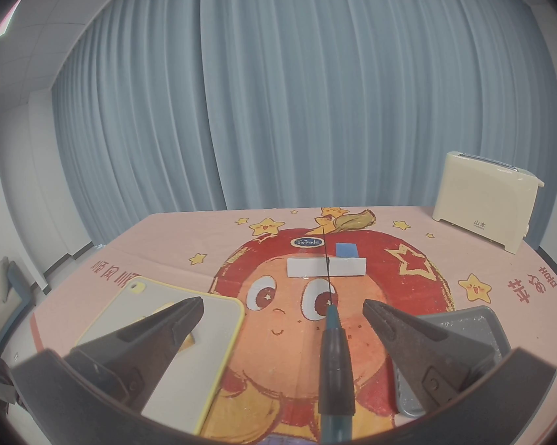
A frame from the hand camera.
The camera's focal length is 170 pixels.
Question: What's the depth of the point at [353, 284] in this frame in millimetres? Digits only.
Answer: 221

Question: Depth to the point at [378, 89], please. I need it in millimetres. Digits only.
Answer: 580

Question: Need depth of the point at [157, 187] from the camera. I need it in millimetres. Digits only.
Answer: 1145

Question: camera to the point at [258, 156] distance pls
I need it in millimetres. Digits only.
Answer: 880

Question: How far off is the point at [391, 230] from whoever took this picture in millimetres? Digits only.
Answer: 317

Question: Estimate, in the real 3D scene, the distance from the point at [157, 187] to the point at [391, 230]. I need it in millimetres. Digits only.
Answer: 1467

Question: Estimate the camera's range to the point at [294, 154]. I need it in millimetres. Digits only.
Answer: 839

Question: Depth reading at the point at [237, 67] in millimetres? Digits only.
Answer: 654

